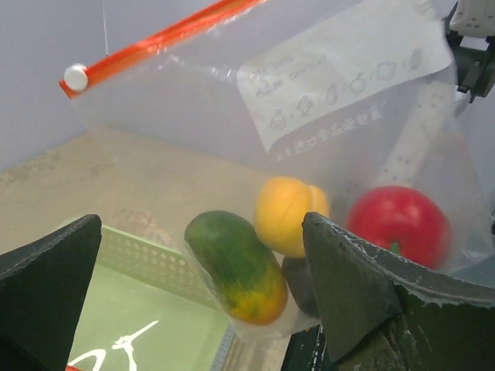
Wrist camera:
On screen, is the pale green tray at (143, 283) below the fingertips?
Yes.
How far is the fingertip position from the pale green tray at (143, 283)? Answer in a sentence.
The pale green tray at (143, 283) is 42.1 cm away.
